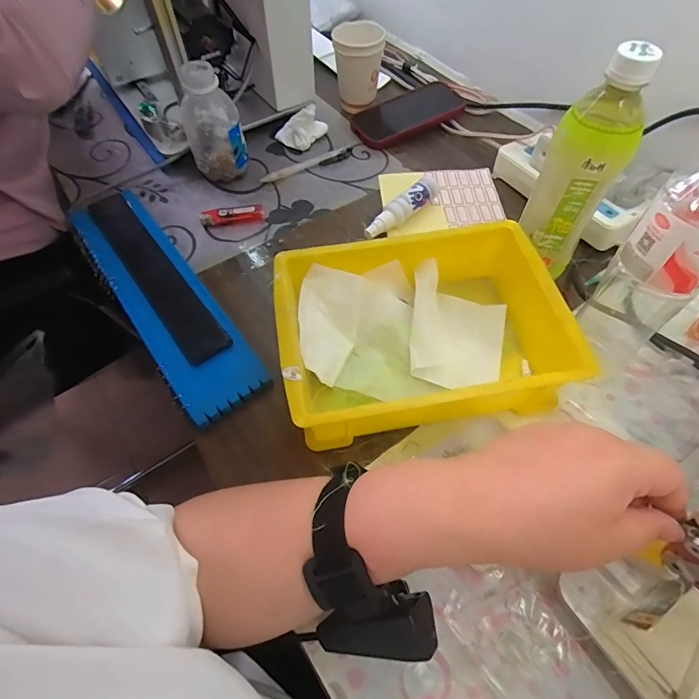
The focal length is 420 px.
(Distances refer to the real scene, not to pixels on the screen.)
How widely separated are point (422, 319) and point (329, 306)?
3.59 inches

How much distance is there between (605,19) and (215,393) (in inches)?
25.42

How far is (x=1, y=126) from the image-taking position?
0.48 metres

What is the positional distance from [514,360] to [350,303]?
168 millimetres

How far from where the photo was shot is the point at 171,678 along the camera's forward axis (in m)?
0.19

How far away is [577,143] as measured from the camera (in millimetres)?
334

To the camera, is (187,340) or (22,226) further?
(22,226)

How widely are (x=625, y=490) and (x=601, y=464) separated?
14 millimetres

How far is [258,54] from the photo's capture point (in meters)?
0.59

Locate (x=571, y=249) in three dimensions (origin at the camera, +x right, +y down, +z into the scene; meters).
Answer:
(0.222, -0.101, 0.422)

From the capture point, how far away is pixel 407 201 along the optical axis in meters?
0.50

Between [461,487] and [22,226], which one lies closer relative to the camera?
[461,487]

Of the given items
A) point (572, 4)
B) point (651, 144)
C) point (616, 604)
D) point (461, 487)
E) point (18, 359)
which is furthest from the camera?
point (18, 359)

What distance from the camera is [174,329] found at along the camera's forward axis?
1.378ft

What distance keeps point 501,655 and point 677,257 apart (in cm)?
29.2

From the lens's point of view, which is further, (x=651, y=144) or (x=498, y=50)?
(x=498, y=50)

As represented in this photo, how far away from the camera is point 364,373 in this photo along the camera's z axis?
0.40 meters

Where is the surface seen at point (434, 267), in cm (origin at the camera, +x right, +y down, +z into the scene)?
(8.4, -8.1, 41.7)

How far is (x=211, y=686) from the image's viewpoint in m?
0.21

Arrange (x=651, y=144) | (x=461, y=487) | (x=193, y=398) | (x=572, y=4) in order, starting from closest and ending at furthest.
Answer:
(x=461, y=487) → (x=193, y=398) → (x=651, y=144) → (x=572, y=4)

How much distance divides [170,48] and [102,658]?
1.889 ft

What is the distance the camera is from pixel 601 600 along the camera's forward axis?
28.9 centimetres

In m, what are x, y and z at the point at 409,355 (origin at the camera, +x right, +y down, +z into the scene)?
(0.056, 0.006, 0.397)
